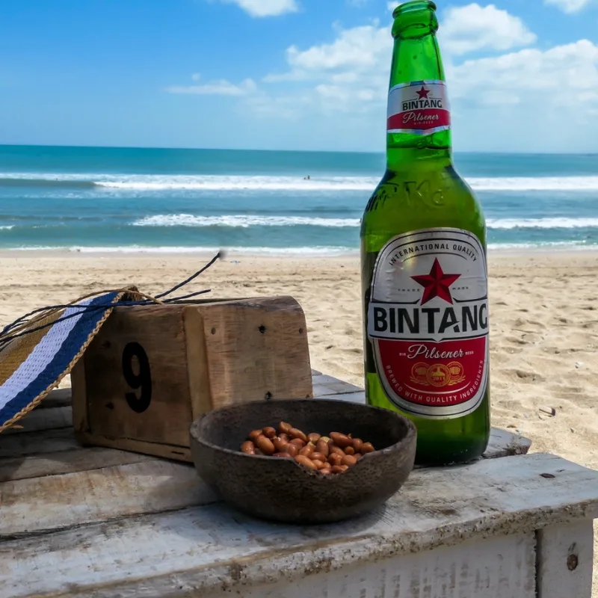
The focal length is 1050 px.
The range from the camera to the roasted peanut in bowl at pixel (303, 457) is 21.6 in.
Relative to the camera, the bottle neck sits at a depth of 24.6 in.
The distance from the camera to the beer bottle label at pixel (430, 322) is 24.0 in.
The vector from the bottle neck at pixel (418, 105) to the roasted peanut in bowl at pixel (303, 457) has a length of 8.8 in.
